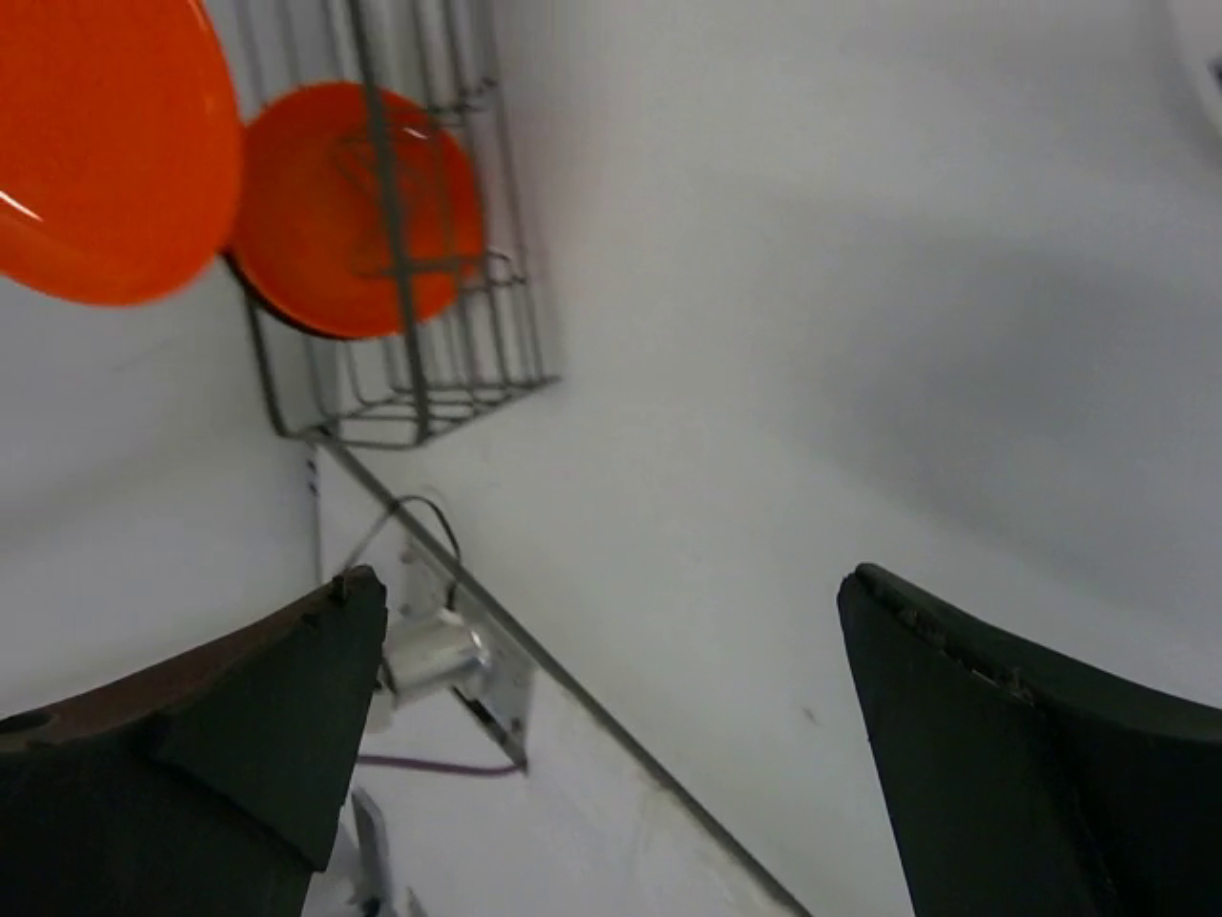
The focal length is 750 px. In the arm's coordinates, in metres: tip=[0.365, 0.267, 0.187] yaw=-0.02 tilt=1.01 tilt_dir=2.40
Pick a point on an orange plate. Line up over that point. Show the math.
Orange plate: at (121, 125)
Spot straight below the gripper: (1018, 442)
Gap right in the picture: about -0.212 m
Gap up in the picture: about 0.109 m
Picture right, in the arm's axes = (cos(yaw), sin(yaw)) = (cos(-0.02), sin(-0.02)) = (1.000, -0.020)
Picture up, in the arm's axes = (-sin(yaw), cos(yaw)) = (0.020, 1.000)
Move = gap right * picture right + gap up * picture up = -0.212 * (1.000, -0.020) + 0.109 * (0.020, 1.000) = (-0.210, 0.113) m
New position = tip + move = (0.365, 0.267) + (-0.210, 0.113) = (0.155, 0.380) m
Length of the move = sqrt((-0.210)^2 + 0.113^2) = 0.238 m
Lined up before moving (within 0.02 m)? 0.238 >= 0.02, so no
